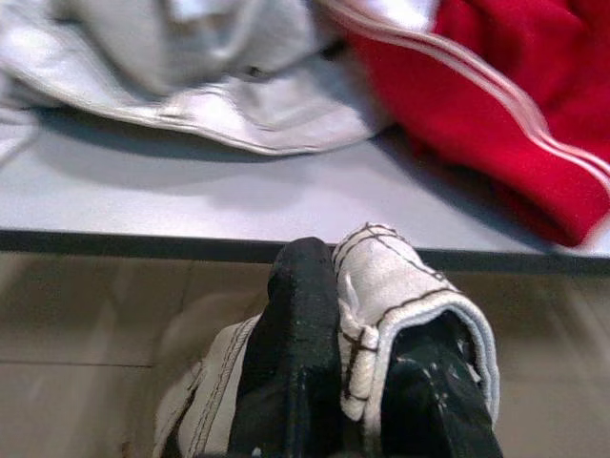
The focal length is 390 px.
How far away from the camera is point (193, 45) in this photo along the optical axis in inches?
7.73

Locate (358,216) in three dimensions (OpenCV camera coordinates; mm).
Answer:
(26, -8, 201)

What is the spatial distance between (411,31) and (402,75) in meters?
0.022

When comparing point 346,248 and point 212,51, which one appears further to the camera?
point 212,51

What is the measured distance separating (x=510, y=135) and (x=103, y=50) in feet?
0.692

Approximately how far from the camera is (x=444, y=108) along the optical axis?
7.81 inches

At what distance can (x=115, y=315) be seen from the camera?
865mm

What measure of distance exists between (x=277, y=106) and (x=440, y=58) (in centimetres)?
9.1

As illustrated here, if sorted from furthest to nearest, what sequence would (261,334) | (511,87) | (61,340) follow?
(61,340)
(511,87)
(261,334)

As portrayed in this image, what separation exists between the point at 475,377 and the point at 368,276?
0.082 feet

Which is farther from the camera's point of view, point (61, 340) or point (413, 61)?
point (61, 340)

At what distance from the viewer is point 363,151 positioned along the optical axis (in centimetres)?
23.1

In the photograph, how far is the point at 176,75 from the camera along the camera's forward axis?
0.685ft

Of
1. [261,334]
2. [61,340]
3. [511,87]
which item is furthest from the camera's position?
[61,340]

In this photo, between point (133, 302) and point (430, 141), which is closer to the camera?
point (430, 141)

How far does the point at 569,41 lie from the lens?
20.1 centimetres

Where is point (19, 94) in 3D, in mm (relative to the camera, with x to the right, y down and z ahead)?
(-156, -75, 208)

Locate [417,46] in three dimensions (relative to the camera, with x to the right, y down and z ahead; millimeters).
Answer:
(56, -95, 197)

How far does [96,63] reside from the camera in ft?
0.673

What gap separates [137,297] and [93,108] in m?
0.755

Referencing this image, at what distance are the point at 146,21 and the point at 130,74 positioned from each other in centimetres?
3.2

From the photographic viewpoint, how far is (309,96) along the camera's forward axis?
0.751 feet

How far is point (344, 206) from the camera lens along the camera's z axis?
0.205 metres
